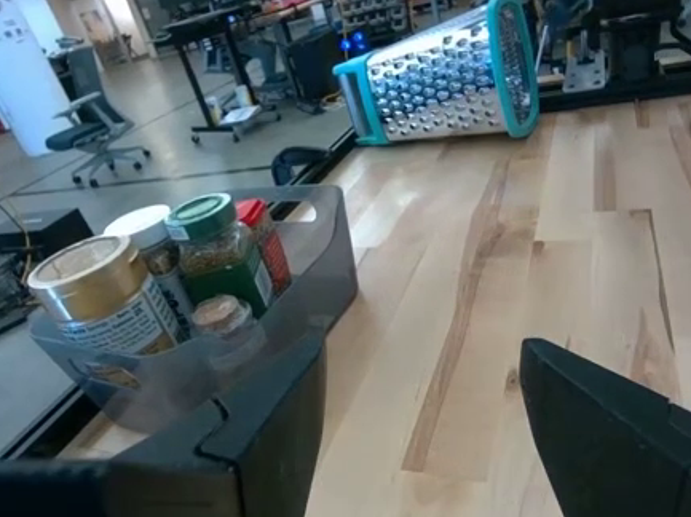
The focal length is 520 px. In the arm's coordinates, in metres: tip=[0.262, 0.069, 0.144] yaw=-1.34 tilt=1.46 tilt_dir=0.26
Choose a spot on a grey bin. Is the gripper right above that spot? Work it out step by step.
Grey bin: at (182, 319)
Spot straight below the gripper: below the image
Offset right in the image ≈ -0.163 m
Offset up in the image ≈ 0.200 m
Image right, in the arm's axes = (cos(yaw), sin(yaw)) = (cos(-1.34), sin(-1.34)) = (0.229, -0.973)
Image up, in the arm's axes = (-sin(yaw), cos(yaw)) = (0.973, 0.229)
Move = offset right · image right + offset up · image up = -0.163 · (0.229, -0.973) + 0.200 · (0.973, 0.229) = (0.157, 0.204) m
Goal = tip + move = (0.262, 0.069) + (0.157, 0.204) = (0.419, 0.273) m
Length of the move = √(0.157² + 0.204²) = 0.257 m
Lined up (within 0.02 m)? 0.257 ≥ 0.02, so no
